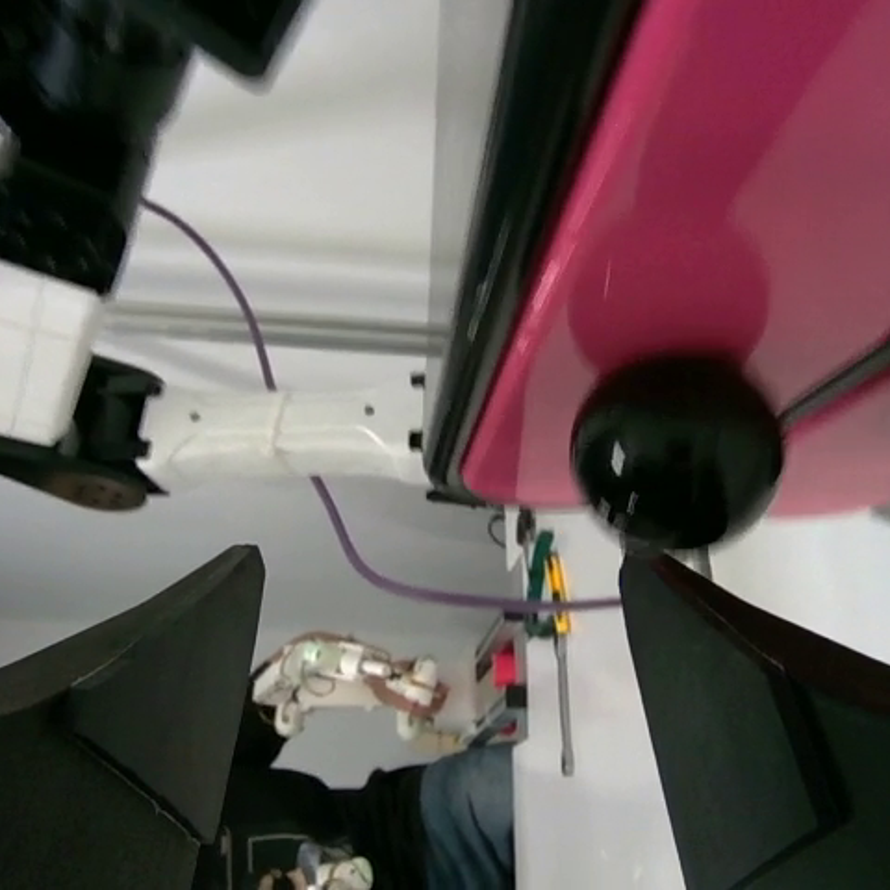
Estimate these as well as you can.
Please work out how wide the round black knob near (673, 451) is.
~2.9 centimeters
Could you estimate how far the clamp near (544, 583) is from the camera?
~80.2 centimeters
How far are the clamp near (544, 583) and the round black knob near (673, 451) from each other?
~72.4 centimeters
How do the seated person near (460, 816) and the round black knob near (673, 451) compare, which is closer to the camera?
the round black knob
